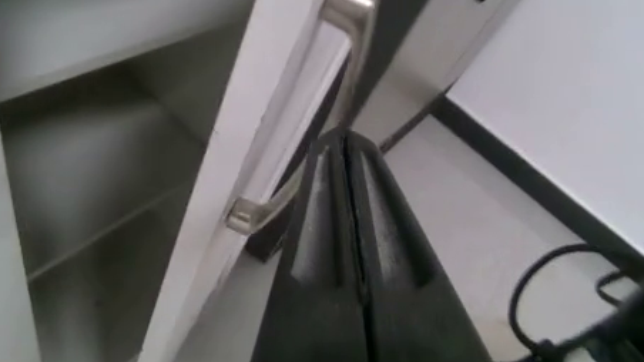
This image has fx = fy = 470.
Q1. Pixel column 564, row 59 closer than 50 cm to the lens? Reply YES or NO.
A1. NO

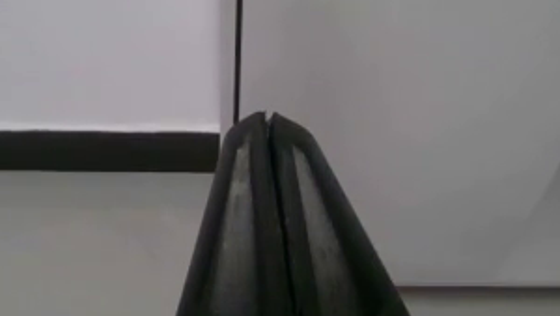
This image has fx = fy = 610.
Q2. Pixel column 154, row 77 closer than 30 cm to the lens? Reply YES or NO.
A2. NO

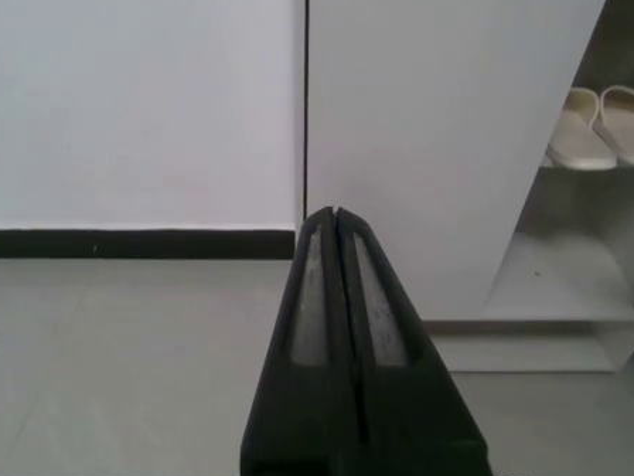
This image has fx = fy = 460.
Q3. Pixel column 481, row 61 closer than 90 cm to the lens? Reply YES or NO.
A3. YES

